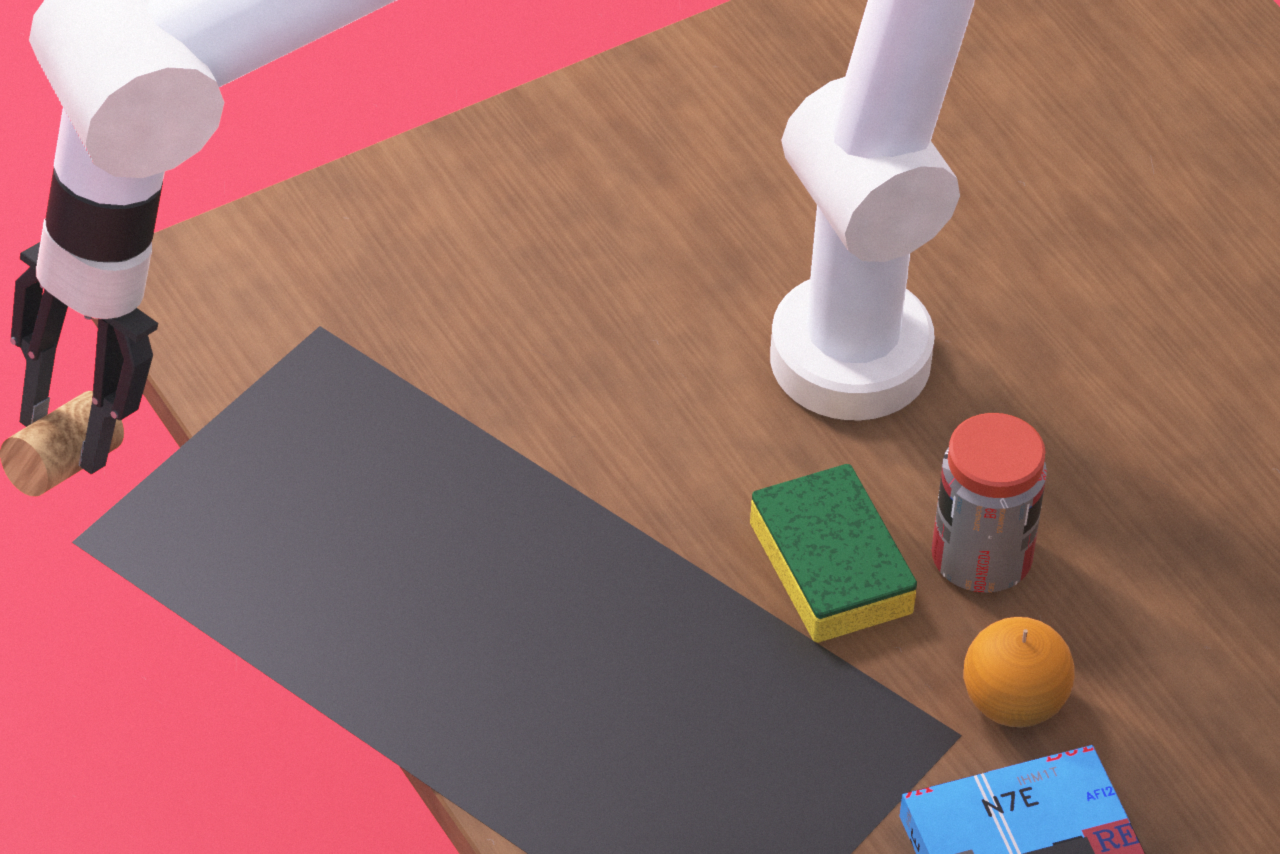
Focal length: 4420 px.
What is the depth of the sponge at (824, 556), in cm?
279.6
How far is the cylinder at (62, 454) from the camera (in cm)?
255.5
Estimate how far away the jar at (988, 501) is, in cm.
270.3
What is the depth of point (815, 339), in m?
2.859
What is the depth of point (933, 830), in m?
2.632
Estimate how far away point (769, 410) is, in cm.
287.3
